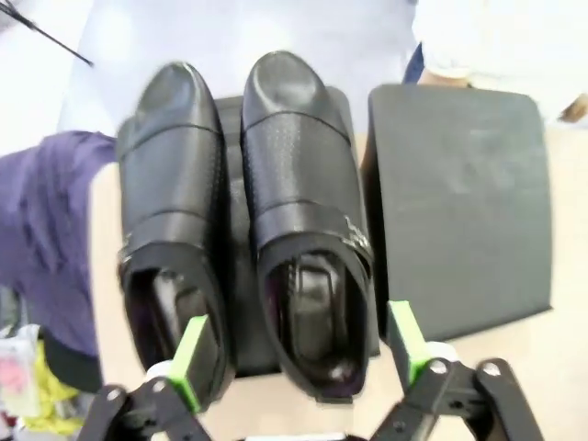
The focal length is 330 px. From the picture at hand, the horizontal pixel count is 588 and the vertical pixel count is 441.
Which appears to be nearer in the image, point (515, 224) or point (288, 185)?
point (288, 185)

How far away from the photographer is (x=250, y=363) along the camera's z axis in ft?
0.925

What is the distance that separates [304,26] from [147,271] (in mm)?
1549

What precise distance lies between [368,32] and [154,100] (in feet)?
4.864

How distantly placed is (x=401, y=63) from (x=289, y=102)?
1378 mm

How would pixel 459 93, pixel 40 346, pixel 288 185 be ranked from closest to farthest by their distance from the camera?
pixel 288 185
pixel 459 93
pixel 40 346

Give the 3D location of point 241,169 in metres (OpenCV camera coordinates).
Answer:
(-0.046, -0.047, 0.273)

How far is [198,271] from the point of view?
186mm

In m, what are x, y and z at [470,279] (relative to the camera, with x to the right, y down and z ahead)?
(0.170, 0.052, 0.292)

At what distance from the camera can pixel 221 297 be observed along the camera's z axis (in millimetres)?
200

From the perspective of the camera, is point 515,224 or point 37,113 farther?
point 37,113

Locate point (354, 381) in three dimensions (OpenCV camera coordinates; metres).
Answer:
(0.040, 0.105, 0.207)

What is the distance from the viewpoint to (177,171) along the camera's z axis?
0.216 meters

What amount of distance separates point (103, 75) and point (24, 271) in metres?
1.259

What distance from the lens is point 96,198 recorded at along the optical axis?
0.373m

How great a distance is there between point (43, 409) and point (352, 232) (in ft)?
4.834

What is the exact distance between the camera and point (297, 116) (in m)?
0.234

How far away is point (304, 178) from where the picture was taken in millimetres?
212

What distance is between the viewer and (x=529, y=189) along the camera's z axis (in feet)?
0.961

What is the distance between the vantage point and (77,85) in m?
1.423

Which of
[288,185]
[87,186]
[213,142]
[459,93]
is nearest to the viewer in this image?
[288,185]

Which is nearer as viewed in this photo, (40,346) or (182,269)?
(182,269)

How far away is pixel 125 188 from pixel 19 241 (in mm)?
594
